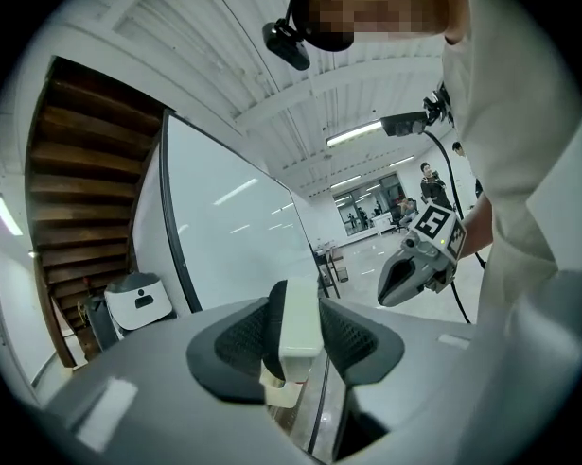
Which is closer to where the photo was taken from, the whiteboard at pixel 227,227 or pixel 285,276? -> the whiteboard at pixel 227,227
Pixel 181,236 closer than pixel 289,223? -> yes
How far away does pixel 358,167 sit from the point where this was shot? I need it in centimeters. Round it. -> 384 cm
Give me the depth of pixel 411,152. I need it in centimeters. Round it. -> 333 cm
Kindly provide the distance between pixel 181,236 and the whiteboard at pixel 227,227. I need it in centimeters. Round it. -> 16 cm
